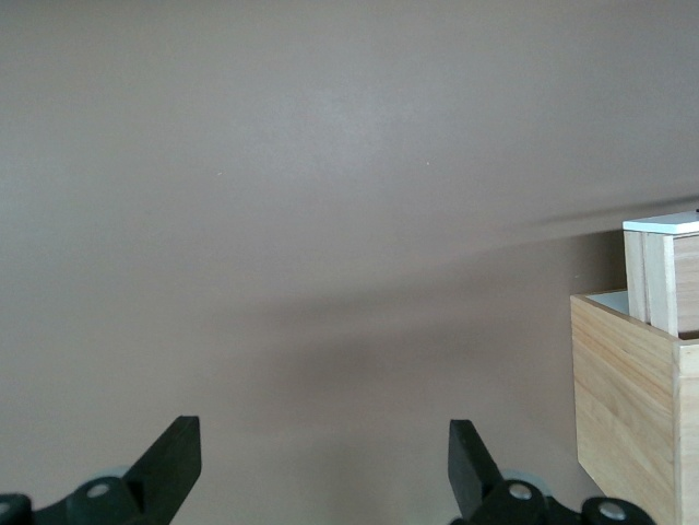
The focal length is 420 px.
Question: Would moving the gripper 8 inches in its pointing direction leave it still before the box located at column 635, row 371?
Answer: Yes.

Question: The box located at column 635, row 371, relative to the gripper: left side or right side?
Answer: Right.

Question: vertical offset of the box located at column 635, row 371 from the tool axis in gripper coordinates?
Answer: Down 2.9 inches.

